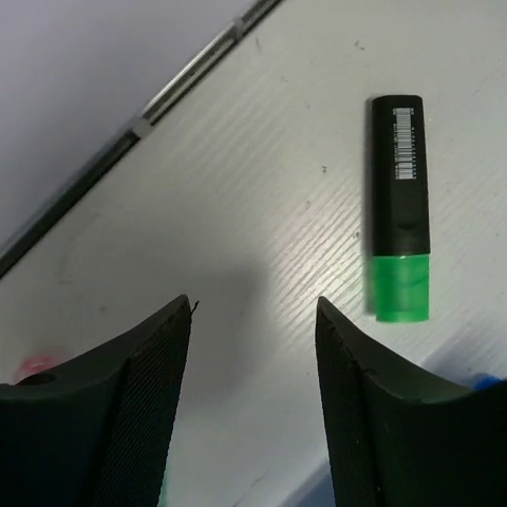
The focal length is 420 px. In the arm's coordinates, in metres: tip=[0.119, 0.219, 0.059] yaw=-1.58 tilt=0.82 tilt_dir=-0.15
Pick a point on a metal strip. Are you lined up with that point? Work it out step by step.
Metal strip: at (231, 36)
Spot straight below the gripper: (239, 287)
Gap right in the image ≈ -0.004 m
Gap up in the image ≈ 0.114 m
Image right, in the arm's axes = (cos(yaw), sin(yaw)) = (cos(-1.58), sin(-1.58)) = (-0.009, -1.000)
Image up, in the arm's axes = (-sin(yaw), cos(yaw)) = (1.000, -0.009)
Move = gap right × image right + gap up × image up = -0.004 × (-0.009, -1.000) + 0.114 × (1.000, -0.009) = (0.114, 0.003) m
New position = tip + move = (0.119, 0.219) + (0.114, 0.003) = (0.233, 0.222) m
Distance to move = √(0.114² + 0.003²) = 0.114 m
Lined up (within 0.02 m)? 0.114 ≥ 0.02, so no
